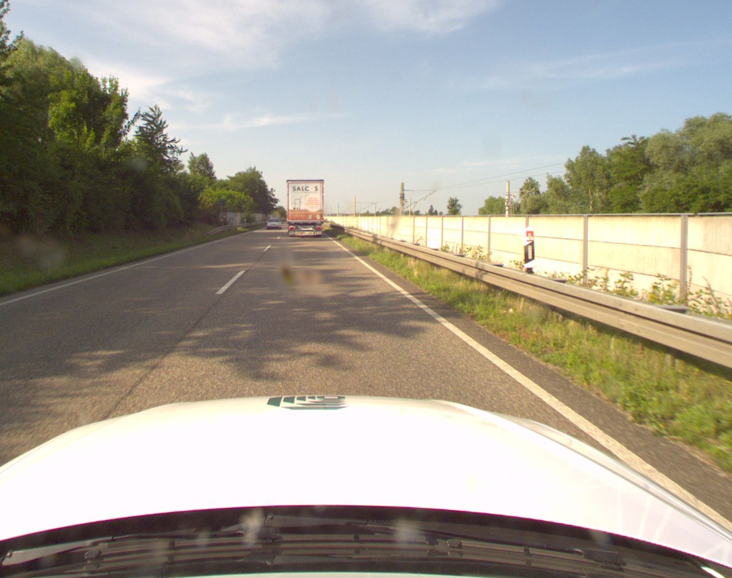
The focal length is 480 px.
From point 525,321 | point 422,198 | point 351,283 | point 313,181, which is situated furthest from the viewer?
point 422,198

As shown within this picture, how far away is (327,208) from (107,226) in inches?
554

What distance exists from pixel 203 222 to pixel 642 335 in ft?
163

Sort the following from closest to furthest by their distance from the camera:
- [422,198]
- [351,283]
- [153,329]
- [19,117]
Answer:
[153,329] < [351,283] < [19,117] < [422,198]

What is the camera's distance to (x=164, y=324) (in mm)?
6683

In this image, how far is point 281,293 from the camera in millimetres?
9444

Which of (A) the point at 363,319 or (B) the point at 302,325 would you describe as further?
(A) the point at 363,319

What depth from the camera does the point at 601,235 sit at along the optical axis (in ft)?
67.4

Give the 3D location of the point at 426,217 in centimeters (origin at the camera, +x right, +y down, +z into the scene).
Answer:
(535, -687, 4620)

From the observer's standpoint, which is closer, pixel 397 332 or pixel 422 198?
pixel 397 332

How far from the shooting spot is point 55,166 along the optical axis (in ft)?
59.1

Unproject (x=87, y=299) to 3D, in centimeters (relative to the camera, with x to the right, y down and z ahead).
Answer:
(-528, 23, 850)

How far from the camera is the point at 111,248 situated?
2051 centimetres

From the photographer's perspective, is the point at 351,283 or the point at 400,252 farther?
the point at 400,252

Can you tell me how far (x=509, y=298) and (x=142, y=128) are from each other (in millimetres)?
34809

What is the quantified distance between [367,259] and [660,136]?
58.1 metres

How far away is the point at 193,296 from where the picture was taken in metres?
8.91

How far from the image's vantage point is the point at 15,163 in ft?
46.7

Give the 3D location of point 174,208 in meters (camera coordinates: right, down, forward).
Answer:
(-14.83, -6.00, 34.48)

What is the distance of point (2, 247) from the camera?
46.6ft

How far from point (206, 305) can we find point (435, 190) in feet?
170

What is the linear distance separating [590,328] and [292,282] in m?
6.43

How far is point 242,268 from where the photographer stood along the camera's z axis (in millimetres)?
14007
